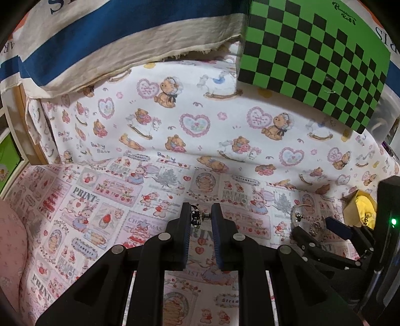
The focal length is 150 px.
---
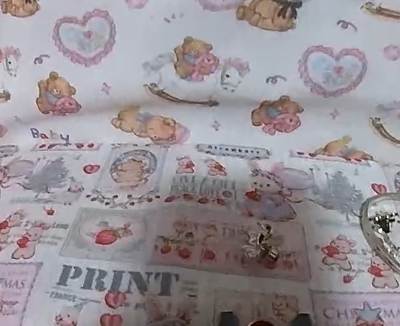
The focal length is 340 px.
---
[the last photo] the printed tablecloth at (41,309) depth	12 centimeters.
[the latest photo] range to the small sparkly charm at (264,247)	15 centimeters.
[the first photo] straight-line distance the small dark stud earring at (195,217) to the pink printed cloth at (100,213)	13 centimeters.
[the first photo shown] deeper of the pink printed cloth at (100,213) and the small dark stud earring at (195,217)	The pink printed cloth.
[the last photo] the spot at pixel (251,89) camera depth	18 centimeters.
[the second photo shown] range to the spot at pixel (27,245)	15 centimeters.
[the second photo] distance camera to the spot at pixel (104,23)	16 centimeters.
